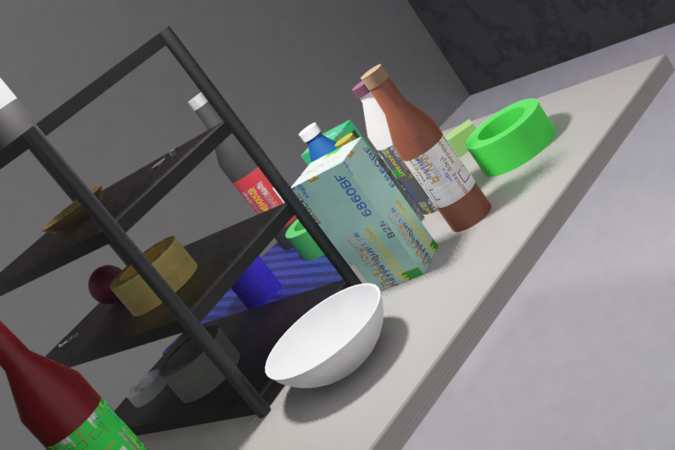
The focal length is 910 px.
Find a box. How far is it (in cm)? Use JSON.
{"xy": [365, 216], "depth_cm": 110.5}
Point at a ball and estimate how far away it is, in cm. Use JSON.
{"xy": [103, 284], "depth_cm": 129.3}
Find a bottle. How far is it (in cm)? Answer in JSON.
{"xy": [429, 155], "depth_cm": 112.3}
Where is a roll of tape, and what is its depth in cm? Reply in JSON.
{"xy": [197, 369], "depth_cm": 118.2}
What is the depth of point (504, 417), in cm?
228.7
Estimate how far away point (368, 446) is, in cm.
86.3
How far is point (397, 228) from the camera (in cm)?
111.3
